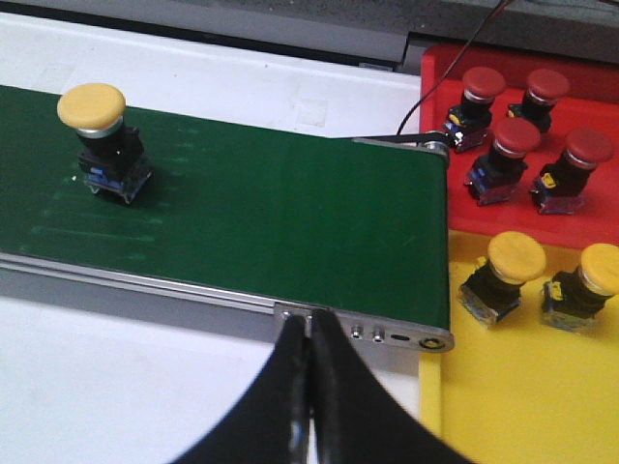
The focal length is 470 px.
Coming at the green conveyor belt at [261, 212] from the side opposite the yellow button at [91, 105]: is that the left or right in the camera image?
right
Suppose the picture is spun 180°: on which side of the yellow button at [91, 105] does the green conveyor belt at [261, 212] land, left or right?
left
